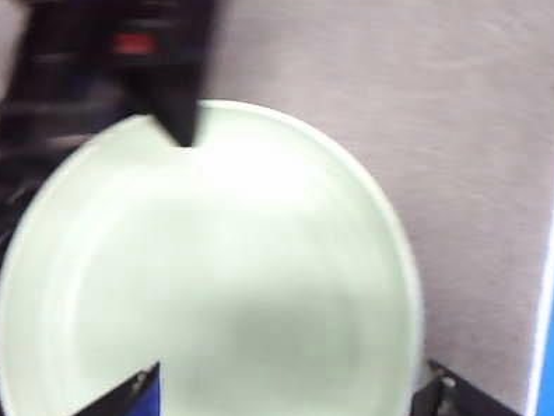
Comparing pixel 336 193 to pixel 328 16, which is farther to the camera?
pixel 328 16

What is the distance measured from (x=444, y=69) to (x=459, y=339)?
0.484 feet

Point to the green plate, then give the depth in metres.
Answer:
(213,341), 0.301 metres

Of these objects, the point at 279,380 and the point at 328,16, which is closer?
the point at 279,380

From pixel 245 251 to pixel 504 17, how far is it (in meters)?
0.189

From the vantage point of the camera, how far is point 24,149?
1.319 ft

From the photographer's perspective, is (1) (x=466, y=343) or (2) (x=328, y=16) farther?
(2) (x=328, y=16)

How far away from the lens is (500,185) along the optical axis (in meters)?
0.324

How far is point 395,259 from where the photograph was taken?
265mm

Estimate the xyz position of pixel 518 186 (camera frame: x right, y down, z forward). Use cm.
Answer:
(12.2, -1.0, 32.0)

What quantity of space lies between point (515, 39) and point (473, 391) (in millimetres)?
276

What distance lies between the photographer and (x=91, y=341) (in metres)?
0.299

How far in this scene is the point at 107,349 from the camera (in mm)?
299

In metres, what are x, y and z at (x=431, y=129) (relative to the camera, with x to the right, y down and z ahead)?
(0.084, -0.042, 0.347)

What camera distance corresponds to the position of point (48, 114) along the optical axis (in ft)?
1.329

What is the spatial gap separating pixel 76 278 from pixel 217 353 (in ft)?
0.248

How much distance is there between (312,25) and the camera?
15.70 inches

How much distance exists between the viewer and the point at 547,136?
12.63 inches
